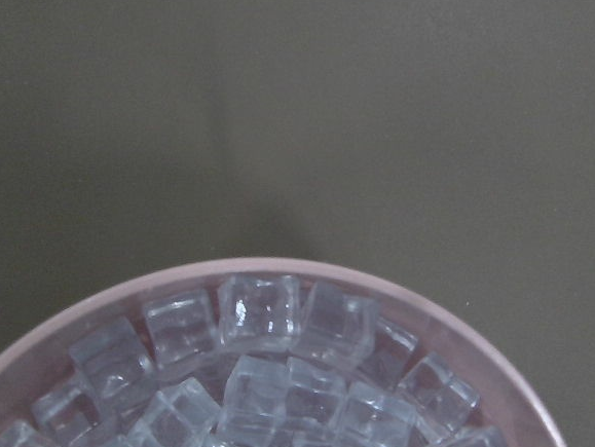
depth from camera for pixel (475, 7)
A rough figure will do. Write numbers in words. Answer: Nine inches.
depth from camera for pixel (465, 87)
A rough figure will do. Write numbers in words. Answer: Nine inches.
depth from camera for pixel (267, 50)
A rough figure will do. Write numbers in words. Answer: Nine inches.
